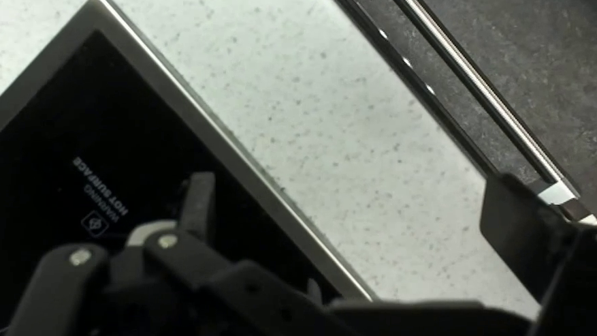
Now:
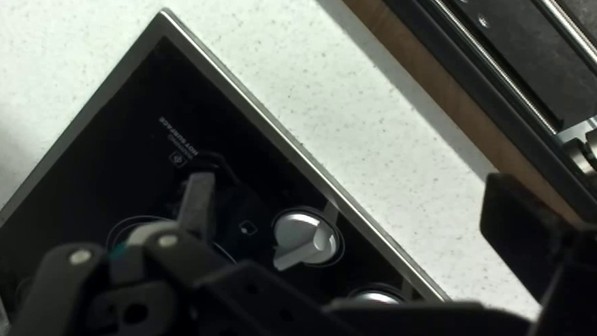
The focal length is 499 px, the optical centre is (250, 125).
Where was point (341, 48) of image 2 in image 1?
[348, 44]
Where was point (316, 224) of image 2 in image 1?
hidden
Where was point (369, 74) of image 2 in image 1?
[382, 80]
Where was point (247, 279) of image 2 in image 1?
on the gripper
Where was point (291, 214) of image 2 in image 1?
hidden
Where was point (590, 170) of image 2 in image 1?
hidden
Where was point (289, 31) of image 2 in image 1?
[278, 22]
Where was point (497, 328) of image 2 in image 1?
on the gripper
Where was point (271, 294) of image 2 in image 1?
on the gripper
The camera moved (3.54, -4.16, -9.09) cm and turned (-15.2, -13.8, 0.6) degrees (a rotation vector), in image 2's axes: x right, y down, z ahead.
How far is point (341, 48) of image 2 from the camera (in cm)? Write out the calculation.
Match in image 1: (348, 44)
Lens distortion: small
Without the rotation = (348, 44) rotated by (15.2, 13.8, -0.6) degrees = (496, -118)
Disparity in y = -118 - 48 = -166 px
Pixels from centre = -118 - 125 = -243 px
Depth = (focal length * move down - pixels from centre * move ahead) / disparity = (499 * (-4.16) - (-243) * (-9.09)) / (-166) = (-2075.84 - 2208.87) / (-166) = -4284.71 / (-166) = 25.8 cm
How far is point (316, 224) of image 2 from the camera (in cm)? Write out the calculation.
Match in image 1: hidden, so can't triangulate
Estimated depth: about 31.8 cm
